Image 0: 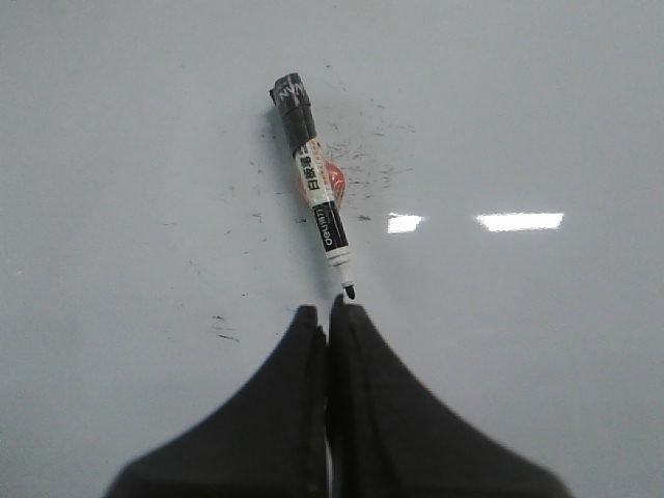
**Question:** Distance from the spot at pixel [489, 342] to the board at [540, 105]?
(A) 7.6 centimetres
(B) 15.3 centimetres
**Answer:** (B) 15.3 centimetres

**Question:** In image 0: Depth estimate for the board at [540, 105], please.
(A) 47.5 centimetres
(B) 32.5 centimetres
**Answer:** (B) 32.5 centimetres

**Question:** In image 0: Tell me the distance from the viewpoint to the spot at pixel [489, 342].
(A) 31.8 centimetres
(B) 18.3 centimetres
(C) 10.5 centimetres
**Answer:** (A) 31.8 centimetres

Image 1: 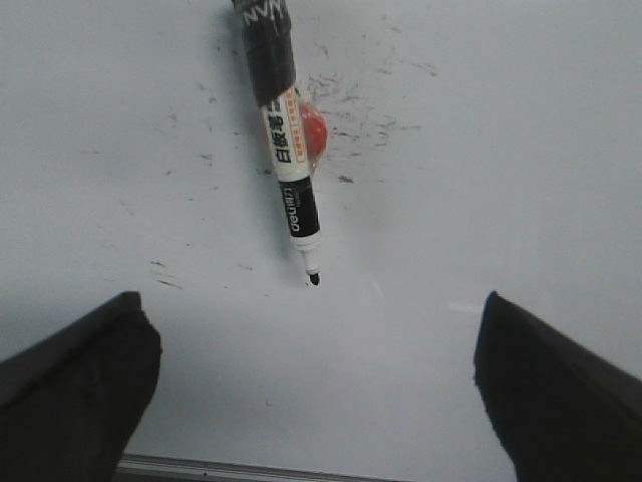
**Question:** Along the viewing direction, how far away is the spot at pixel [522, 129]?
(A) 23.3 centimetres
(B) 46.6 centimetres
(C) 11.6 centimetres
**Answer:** (A) 23.3 centimetres

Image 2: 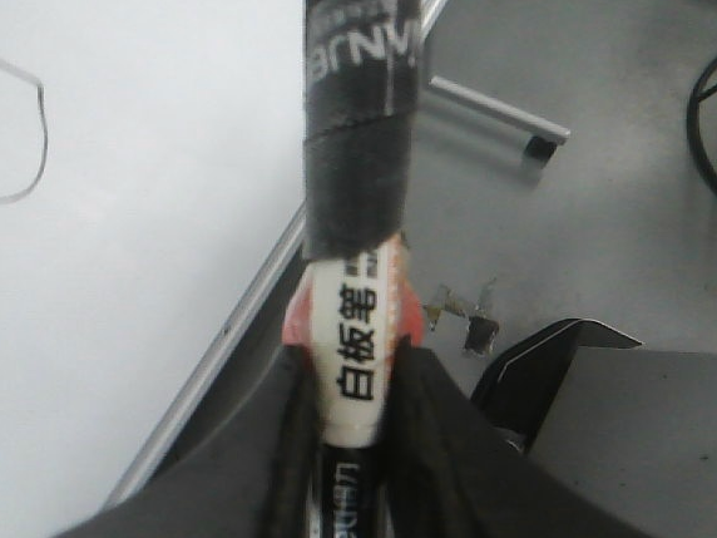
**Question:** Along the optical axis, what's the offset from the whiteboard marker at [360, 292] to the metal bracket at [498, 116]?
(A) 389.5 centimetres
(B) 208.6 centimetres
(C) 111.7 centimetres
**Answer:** (C) 111.7 centimetres

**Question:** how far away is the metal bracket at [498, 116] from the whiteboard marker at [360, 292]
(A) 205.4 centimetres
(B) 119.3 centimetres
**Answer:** (B) 119.3 centimetres

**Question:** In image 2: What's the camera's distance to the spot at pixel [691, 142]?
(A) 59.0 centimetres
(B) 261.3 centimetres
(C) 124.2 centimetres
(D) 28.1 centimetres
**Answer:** (C) 124.2 centimetres

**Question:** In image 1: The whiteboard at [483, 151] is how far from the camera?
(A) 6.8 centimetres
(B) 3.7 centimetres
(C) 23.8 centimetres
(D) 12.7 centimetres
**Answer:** (C) 23.8 centimetres

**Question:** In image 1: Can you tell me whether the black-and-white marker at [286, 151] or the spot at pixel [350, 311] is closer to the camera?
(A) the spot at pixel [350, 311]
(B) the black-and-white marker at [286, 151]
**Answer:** (B) the black-and-white marker at [286, 151]

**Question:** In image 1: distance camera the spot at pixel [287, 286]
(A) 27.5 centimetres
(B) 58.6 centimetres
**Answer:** (A) 27.5 centimetres

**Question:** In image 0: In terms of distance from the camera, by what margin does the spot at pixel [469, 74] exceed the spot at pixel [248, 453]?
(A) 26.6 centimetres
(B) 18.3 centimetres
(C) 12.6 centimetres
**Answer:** (A) 26.6 centimetres

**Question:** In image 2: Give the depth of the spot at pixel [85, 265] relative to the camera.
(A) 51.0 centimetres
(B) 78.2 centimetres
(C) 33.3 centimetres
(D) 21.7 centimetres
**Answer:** (C) 33.3 centimetres

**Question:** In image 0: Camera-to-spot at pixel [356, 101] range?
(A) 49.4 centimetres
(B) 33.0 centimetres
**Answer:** (B) 33.0 centimetres

